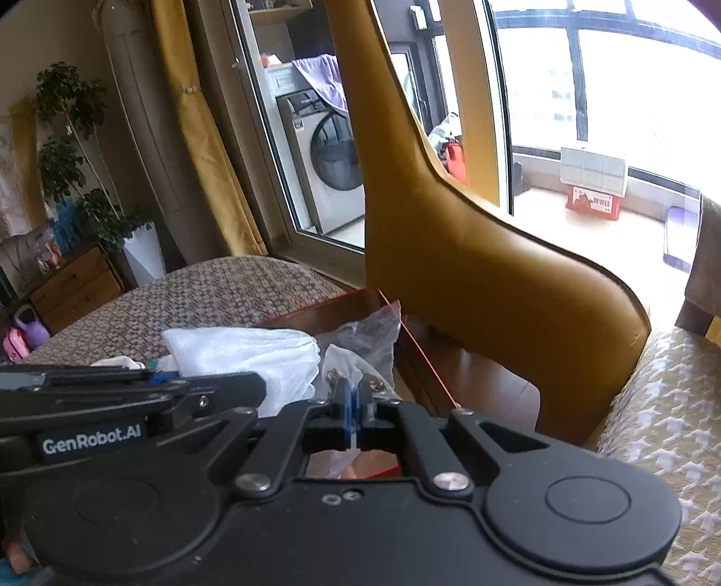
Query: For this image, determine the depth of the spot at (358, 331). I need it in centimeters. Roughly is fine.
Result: 27 centimeters
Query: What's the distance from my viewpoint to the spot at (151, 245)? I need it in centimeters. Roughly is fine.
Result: 158 centimeters
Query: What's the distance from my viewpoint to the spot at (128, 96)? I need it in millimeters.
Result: 1127 millimeters
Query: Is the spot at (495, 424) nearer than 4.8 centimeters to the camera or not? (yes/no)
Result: No
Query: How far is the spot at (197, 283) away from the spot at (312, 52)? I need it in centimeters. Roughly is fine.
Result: 210 centimeters
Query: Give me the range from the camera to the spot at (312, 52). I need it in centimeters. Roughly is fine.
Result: 179 centimeters
